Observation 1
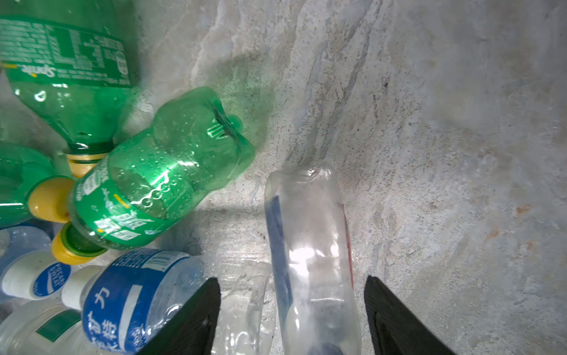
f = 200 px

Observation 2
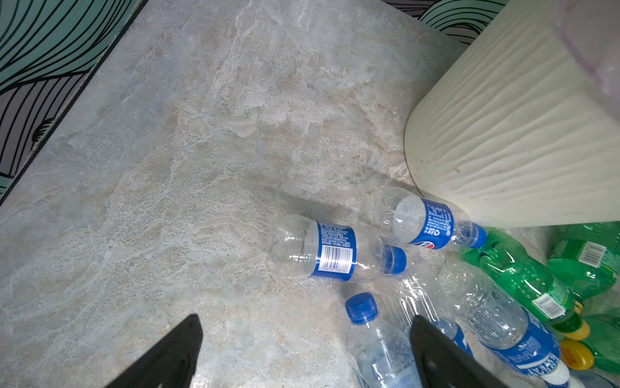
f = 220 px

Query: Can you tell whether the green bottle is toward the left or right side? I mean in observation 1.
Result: left
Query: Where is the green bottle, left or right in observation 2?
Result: right
